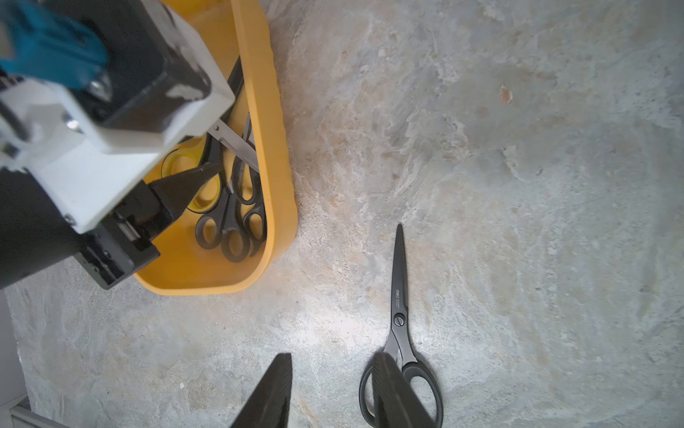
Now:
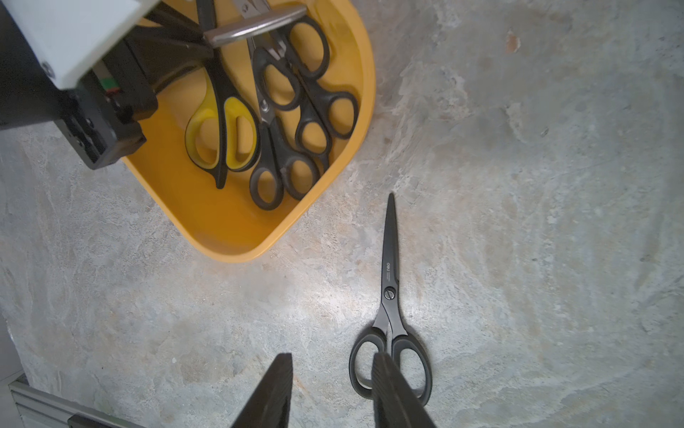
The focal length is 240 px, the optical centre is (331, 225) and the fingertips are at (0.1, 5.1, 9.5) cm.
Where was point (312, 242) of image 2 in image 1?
[324, 268]
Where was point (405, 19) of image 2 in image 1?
[410, 74]
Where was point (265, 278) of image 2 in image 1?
[278, 303]
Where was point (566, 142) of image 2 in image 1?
[560, 180]
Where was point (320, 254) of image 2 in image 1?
[331, 280]
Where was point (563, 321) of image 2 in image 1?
[571, 350]
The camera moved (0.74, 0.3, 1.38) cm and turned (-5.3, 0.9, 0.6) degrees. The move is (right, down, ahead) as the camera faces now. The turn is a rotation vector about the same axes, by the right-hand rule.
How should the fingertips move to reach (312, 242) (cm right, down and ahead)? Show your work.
Match in image 1: (324, 268)
Lens distortion: small
Corrected for the turn = (324, 268) rotated by (5.3, -0.9, -0.6) degrees = (321, 246)
Parallax in x = 321 − 312 = 9 px, too small to triangulate
Depth by eye ≈ 21.9 cm
Right of the camera = (x − centre x) × depth ÷ focal length = (312 − 331) × 21.9 ÷ 240 = -1.7 cm
Down from the camera = (y − centre y) × depth ÷ focal length = (242 − 225) × 21.9 ÷ 240 = 1.6 cm
From the fingertips = (right, down, depth) − fingertips = (-1.7, 1.6, 21.9) − (0.1, 5.1, 9.5) = (-1.8, -3.5, 12.4) cm
Is that point where the fingertips would close? no
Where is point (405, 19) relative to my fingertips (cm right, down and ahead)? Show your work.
Match in image 1: (410, 74)
Lens distortion: small, but non-square pixels can throw off triangulation
Depth by eye ≈ 16.2 cm
Right of the camera ≈ 5.0 cm
Down from the camera ≈ -12.9 cm
From the fingertips = (right, down, depth) − fingertips = (5.0, -12.9, 16.2) − (0.1, 5.1, 9.5) = (4.9, -18.0, 6.7) cm
Is that point where the fingertips would close? no
